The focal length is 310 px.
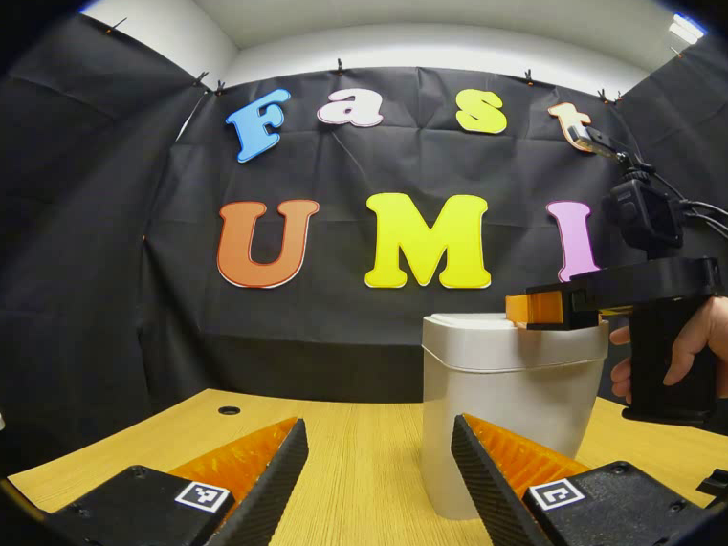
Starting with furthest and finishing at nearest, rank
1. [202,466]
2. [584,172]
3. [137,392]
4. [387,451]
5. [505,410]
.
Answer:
[584,172] > [137,392] > [387,451] > [505,410] > [202,466]

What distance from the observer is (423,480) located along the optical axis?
13.74 inches

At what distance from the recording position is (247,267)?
80.3 centimetres

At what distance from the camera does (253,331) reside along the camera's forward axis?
75.5cm

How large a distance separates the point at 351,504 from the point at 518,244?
848mm

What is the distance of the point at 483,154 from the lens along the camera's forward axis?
0.87m

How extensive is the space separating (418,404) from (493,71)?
144.8cm

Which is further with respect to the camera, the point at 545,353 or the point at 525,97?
the point at 525,97

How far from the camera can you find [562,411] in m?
0.23

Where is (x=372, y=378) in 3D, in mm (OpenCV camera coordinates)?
(19, 298, 721)

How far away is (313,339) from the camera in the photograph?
0.75 m

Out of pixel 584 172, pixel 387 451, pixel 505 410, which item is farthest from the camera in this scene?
pixel 584 172

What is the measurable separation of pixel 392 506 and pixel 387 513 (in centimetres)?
1.7

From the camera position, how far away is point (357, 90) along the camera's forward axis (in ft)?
3.02

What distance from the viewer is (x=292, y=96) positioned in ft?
3.02

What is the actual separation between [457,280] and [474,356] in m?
0.58

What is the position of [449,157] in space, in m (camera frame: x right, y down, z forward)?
(0.260, -0.417, 0.871)

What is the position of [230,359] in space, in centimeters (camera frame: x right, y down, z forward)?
(-36.5, 25.6, 73.8)

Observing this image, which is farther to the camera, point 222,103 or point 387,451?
point 222,103

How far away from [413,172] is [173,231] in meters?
0.75

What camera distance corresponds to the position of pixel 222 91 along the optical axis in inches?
36.48

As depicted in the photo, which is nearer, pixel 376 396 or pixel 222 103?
pixel 376 396

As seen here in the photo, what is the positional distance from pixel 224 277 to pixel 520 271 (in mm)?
848
